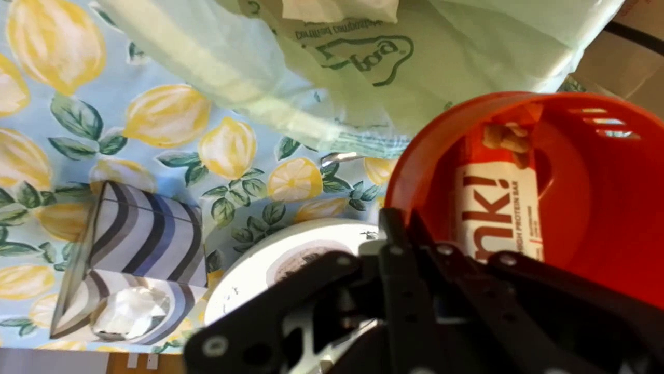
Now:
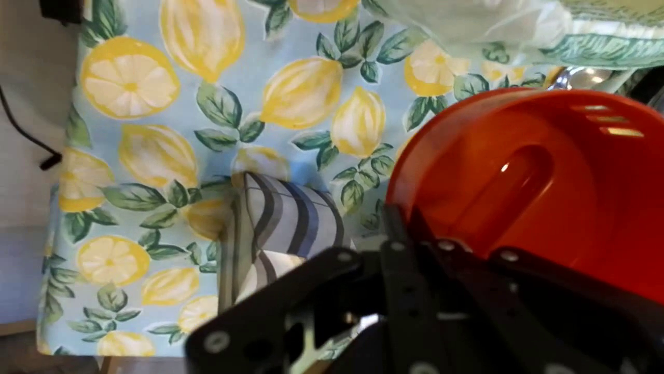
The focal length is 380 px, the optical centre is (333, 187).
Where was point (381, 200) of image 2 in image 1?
[253, 217]
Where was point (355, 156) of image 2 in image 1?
[225, 177]
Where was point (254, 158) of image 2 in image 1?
[117, 169]
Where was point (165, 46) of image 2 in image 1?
[14, 55]
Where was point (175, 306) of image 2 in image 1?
[26, 300]
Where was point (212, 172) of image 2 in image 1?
[67, 179]
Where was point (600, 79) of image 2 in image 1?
hidden
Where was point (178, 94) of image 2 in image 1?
[29, 101]
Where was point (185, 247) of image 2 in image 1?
[38, 246]
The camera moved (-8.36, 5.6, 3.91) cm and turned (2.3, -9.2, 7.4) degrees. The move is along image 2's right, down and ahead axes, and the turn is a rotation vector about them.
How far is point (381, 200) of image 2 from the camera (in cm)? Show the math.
Same point in image 1: (253, 217)
Lens distortion: small
Corrected for the turn = (253, 217) rotated by (-2.3, 9.2, -7.4) degrees = (320, 238)
Parallax in x = 320 - 381 = -61 px
Pixels from centre = 320 - 333 = -13 px
Depth = (focal length × move right - pixels from centre × move ahead) / parallax = (380 × (-8.36) - (-13) × 3.91) / (-61) = (-3176.8 - (-50.83)) / (-61) = -3125.97 / (-61) = 51.2 cm
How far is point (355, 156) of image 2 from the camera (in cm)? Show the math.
Same point in image 1: (225, 177)
Lens distortion: small
Corrected for the turn = (225, 177) rotated by (-2.3, 9.2, -7.4) degrees = (289, 202)
Parallax in x = 289 - 355 = -66 px
Pixels from centre = 289 - 333 = -44 px
Depth = (focal length × move right - pixels from centre × move ahead) / parallax = (380 × (-8.36) - (-44) × 3.91) / (-66) = (-3176.8 - (-172.04)) / (-66) = -3004.76 / (-66) = 45.5 cm
